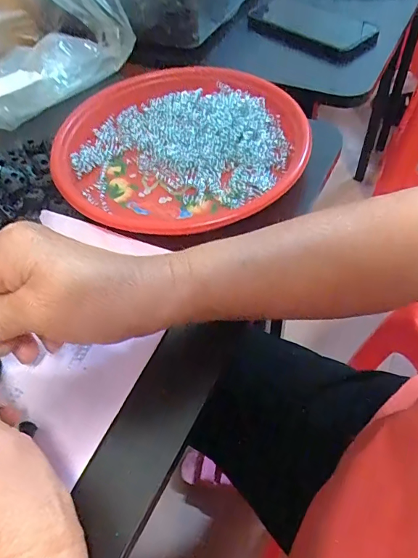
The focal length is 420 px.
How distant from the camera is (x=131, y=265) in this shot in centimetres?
23.0

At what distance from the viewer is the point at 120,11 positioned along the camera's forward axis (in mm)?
501

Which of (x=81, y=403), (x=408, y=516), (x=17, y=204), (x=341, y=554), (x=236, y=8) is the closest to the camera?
(x=408, y=516)

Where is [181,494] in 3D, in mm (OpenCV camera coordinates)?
(-60, 463, 909)

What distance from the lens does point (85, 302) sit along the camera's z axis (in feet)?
0.69

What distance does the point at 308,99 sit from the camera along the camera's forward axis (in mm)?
481

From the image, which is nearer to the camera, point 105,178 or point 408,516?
point 408,516

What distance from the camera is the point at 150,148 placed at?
0.41 metres

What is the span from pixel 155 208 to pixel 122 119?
13.7cm

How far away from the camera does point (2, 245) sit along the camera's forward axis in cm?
20.4

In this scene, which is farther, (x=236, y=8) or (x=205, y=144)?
(x=236, y=8)

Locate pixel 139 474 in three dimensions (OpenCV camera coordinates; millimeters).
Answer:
(-58, 164, 356)

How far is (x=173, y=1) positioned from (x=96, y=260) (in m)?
0.45

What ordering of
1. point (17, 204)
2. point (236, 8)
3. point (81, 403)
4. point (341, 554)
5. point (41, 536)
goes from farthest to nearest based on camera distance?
point (236, 8) → point (17, 204) → point (81, 403) → point (341, 554) → point (41, 536)

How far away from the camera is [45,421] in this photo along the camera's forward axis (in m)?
0.28

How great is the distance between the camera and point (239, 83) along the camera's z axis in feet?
1.47

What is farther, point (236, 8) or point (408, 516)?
point (236, 8)

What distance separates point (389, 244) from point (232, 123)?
20.1 cm

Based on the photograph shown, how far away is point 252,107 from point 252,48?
0.769 feet

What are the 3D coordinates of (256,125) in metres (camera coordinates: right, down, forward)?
(0.046, -0.147, 0.406)

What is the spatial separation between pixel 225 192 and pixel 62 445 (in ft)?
0.79

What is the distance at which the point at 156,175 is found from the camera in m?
0.40

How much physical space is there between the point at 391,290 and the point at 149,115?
0.30m
